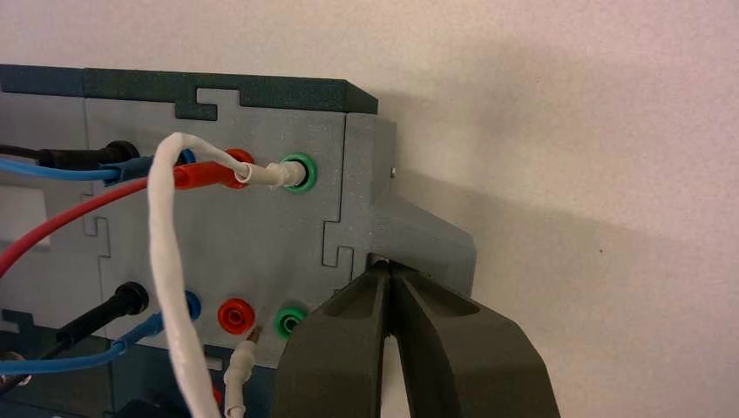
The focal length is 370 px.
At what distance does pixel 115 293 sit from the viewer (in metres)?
0.135

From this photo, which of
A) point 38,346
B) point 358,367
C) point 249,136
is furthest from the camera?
point 38,346

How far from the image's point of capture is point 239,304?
0.414 feet

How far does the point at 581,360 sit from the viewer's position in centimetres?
14.6

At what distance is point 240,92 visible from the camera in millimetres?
114

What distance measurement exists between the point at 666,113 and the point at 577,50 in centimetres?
3.8

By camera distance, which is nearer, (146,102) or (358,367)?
(358,367)

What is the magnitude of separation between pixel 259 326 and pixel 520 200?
0.107 metres

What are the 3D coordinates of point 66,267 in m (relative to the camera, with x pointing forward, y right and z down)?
(0.145, -0.119, 0.024)

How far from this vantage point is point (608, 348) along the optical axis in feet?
0.470

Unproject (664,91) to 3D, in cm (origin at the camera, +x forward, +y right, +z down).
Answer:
(12.7, 10.3, -4.0)

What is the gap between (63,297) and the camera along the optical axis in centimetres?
14.8

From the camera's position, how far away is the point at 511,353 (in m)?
0.073

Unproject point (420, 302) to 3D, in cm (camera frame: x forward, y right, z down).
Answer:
(9.6, 1.4, 2.5)

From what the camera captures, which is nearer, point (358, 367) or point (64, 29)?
point (358, 367)

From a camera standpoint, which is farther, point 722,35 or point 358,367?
point 722,35

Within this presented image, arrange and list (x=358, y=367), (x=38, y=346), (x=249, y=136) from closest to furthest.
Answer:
(x=358, y=367) < (x=249, y=136) < (x=38, y=346)

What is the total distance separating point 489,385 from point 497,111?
101mm

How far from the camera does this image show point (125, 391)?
0.155 meters

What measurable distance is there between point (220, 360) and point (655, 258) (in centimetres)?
16.5

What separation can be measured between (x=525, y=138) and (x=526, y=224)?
0.108 ft

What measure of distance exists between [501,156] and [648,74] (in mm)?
56

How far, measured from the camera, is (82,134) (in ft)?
0.416
